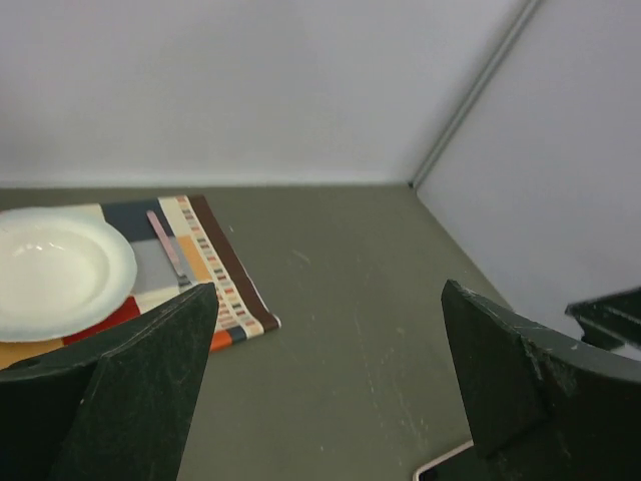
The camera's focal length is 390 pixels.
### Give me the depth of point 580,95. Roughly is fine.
I'd estimate 30 inches.

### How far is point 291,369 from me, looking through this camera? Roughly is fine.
About 22 inches from the camera.

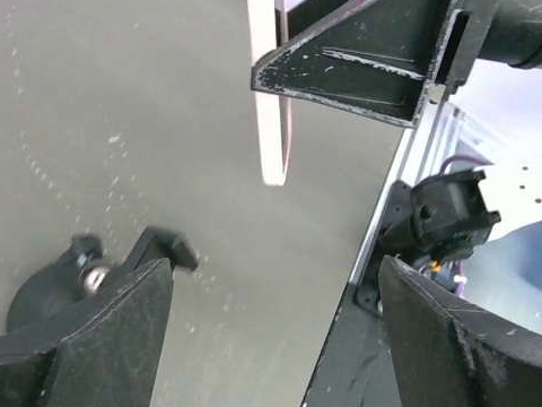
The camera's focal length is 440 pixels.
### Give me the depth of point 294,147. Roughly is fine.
I'd estimate 23 inches.

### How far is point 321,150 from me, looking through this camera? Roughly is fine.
About 23 inches from the camera.

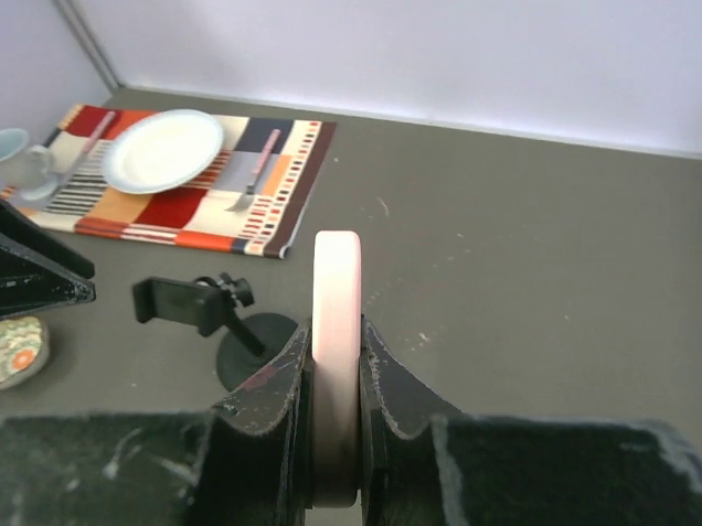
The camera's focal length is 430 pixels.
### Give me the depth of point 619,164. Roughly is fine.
I'd estimate 25 inches.

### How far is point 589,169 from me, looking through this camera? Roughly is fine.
About 25 inches from the camera.

